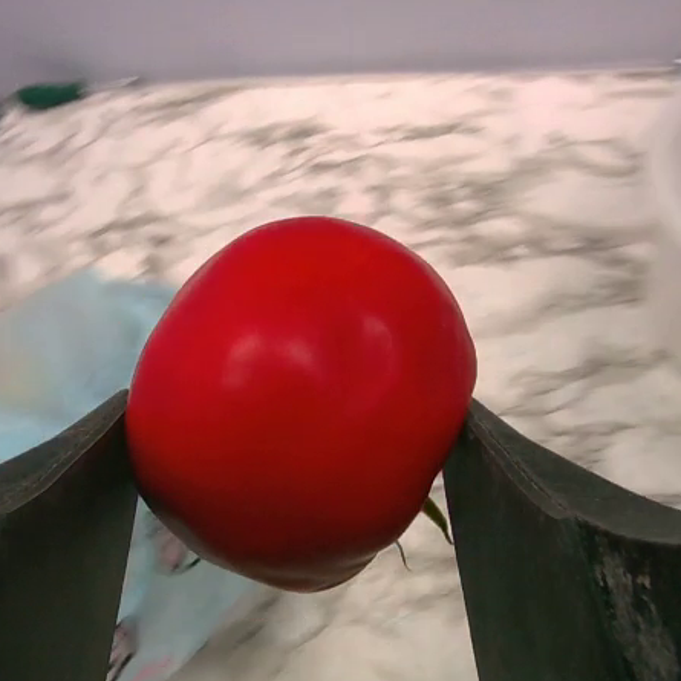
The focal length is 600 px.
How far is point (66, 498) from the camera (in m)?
0.10
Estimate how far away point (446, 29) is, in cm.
57.1
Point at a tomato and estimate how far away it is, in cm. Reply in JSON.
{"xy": [302, 394], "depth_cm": 10.7}
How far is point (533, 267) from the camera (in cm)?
46.1
